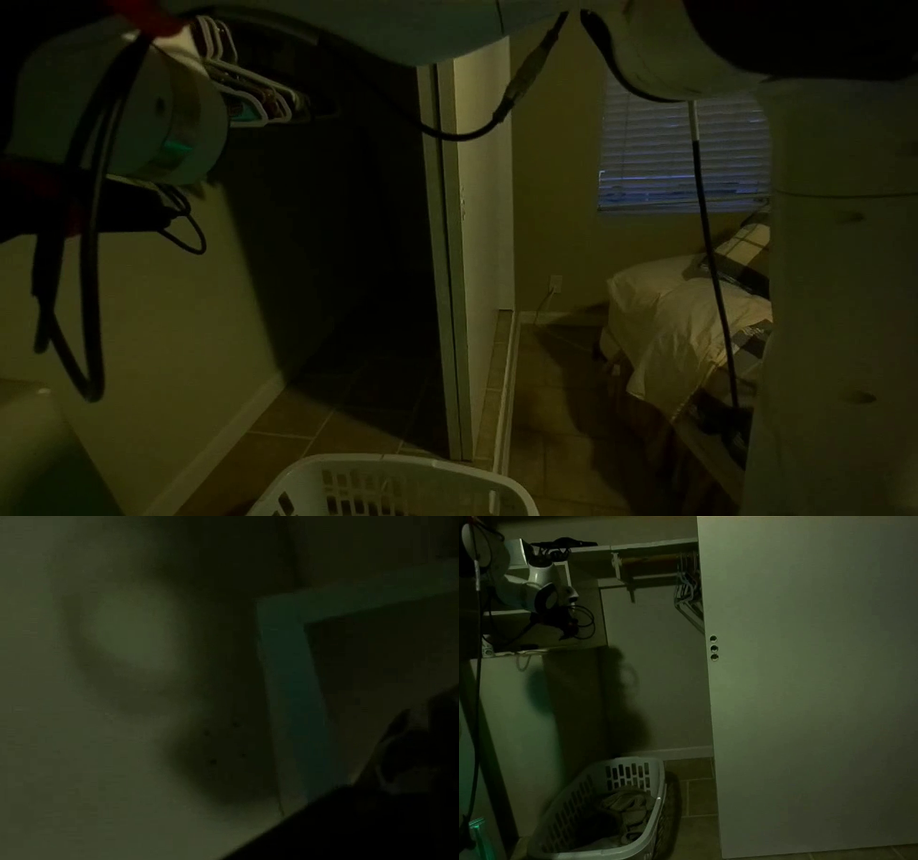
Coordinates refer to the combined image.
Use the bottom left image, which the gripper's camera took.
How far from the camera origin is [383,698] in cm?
32.1

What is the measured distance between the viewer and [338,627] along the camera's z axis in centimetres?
23.8

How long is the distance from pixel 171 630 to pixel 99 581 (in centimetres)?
4.0

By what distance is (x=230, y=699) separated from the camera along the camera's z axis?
305 mm

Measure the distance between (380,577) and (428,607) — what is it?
0.072 feet

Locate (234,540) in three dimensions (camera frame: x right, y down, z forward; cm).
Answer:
(0.2, -4.2, 19.8)

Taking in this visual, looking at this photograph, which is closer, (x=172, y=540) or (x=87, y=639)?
(x=172, y=540)

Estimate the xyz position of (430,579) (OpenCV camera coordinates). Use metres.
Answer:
(0.070, -0.038, 0.231)

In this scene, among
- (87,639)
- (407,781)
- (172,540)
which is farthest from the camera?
(87,639)

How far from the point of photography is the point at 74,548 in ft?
0.62

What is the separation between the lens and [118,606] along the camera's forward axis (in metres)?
0.22

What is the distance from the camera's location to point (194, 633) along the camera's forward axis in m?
0.24

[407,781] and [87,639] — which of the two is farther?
[87,639]

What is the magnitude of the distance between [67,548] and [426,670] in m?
0.17

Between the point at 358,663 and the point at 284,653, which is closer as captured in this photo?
the point at 284,653

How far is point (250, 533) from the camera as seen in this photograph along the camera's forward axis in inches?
7.75

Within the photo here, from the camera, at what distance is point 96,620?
22.3 cm

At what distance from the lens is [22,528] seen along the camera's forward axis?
0.586 feet

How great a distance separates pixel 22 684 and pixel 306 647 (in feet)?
0.33

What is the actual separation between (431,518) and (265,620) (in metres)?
0.06

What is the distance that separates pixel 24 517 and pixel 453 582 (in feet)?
0.45

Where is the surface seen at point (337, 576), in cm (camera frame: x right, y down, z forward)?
(3.6, -3.8, 22.9)

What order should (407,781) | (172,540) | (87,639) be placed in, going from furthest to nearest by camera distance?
(87,639) → (172,540) → (407,781)
